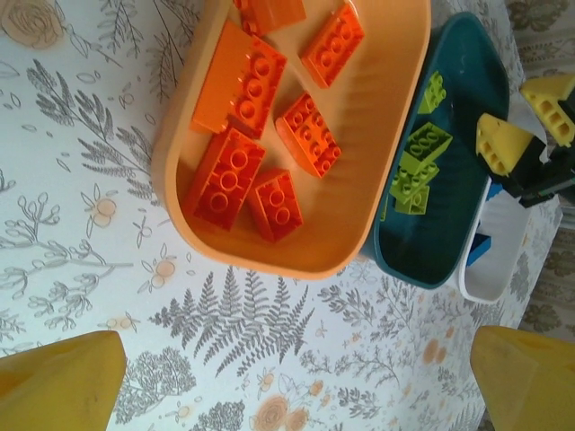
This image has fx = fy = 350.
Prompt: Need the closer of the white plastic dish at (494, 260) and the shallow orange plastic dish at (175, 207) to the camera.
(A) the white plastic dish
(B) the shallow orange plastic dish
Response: (B) the shallow orange plastic dish

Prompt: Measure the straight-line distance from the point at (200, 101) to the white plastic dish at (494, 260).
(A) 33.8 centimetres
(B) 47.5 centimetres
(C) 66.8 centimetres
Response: (B) 47.5 centimetres

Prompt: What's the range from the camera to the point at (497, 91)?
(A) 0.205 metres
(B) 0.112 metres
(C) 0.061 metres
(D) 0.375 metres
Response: (D) 0.375 metres

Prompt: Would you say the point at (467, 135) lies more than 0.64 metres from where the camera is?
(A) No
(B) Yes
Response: (A) No

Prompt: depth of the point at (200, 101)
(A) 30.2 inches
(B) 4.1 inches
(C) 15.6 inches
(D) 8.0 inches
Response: (D) 8.0 inches

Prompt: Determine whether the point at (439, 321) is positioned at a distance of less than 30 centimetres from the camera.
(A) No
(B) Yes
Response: (A) No

